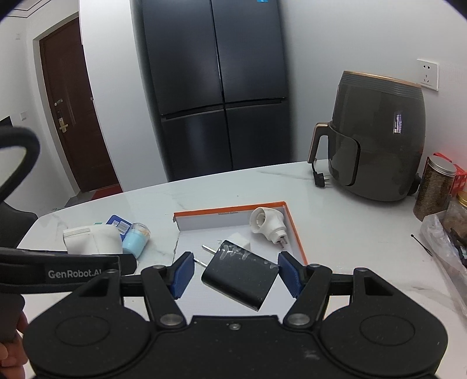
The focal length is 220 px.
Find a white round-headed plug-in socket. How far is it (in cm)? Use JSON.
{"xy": [266, 221], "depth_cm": 38.4}
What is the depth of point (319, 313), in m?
0.060
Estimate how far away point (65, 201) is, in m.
2.009
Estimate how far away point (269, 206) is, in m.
0.429
